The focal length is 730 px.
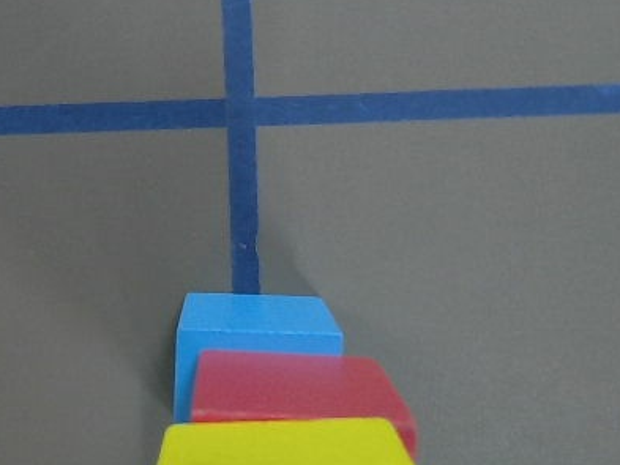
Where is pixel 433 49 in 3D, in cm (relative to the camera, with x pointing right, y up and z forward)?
(4.2, 6.3, 25.5)

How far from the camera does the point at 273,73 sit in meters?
0.252

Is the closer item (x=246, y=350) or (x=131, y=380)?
(x=246, y=350)

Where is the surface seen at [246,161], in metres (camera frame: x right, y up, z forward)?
(-0.022, 0.025, 0.255)

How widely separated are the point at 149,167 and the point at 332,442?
0.442ft

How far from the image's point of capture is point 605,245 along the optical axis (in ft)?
0.884

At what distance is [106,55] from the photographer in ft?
0.809

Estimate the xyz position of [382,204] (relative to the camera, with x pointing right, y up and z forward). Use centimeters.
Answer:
(2.5, 1.0, 26.1)

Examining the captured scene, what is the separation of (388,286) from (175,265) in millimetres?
76

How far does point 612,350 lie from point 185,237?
15.8 centimetres

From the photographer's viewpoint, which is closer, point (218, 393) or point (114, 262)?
point (218, 393)

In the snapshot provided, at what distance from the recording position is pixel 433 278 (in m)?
0.266

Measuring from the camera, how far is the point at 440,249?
265mm

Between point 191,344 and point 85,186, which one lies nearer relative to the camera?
point 191,344

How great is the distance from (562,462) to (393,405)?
0.378 feet

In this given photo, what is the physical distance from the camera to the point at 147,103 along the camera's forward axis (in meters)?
0.250

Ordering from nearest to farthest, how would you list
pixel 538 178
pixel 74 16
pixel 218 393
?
pixel 218 393 → pixel 74 16 → pixel 538 178

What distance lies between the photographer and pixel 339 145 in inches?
10.13

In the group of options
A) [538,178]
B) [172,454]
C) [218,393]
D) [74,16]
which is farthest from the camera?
[538,178]

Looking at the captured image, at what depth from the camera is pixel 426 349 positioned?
10.62 inches

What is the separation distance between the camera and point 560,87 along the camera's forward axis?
0.260 meters

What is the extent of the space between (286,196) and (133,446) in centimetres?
10.8
